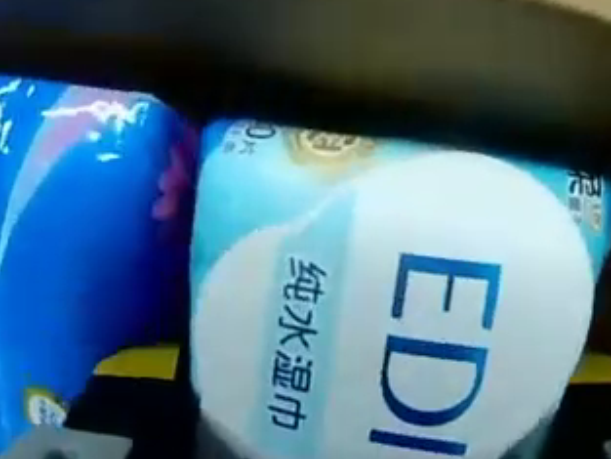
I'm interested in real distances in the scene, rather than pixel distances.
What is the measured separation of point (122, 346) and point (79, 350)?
0.012 meters

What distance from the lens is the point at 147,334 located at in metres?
0.101

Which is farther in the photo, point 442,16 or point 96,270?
point 96,270

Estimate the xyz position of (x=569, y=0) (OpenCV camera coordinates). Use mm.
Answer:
(34, -28, 39)

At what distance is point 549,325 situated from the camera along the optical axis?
0.065 m

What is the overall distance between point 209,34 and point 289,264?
0.152 feet

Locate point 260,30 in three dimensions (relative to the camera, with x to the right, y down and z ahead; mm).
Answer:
(-8, -34, 65)

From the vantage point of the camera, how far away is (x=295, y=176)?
8.2 centimetres

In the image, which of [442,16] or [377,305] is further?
[377,305]

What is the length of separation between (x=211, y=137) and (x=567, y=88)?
0.245 ft

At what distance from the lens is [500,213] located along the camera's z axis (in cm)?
6.9

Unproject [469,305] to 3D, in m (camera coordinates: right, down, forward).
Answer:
(0.028, 0.014, 0.068)

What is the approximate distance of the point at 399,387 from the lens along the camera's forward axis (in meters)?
0.071

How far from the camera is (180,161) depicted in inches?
3.87

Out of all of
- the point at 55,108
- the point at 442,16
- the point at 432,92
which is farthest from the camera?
the point at 55,108

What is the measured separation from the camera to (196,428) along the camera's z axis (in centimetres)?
8.5

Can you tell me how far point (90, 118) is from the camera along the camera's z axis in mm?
90

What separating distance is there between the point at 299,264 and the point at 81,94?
0.229 ft

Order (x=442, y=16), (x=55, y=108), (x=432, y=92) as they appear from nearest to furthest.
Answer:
1. (x=442, y=16)
2. (x=432, y=92)
3. (x=55, y=108)

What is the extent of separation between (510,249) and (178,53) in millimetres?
77

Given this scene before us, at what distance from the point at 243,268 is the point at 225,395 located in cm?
2.9

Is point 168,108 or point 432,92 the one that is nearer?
point 432,92

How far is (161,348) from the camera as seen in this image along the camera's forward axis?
0.099m
